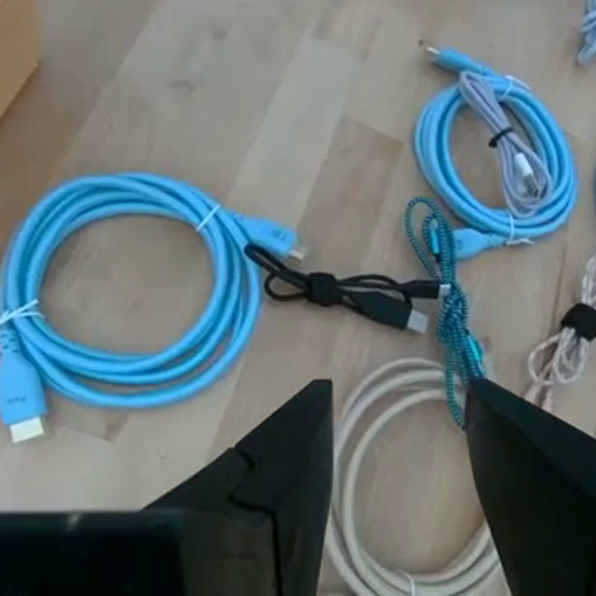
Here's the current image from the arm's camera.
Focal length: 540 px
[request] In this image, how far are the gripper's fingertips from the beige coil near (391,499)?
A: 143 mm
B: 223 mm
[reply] B
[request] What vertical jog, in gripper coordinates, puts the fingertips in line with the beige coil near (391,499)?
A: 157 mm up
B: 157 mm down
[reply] B
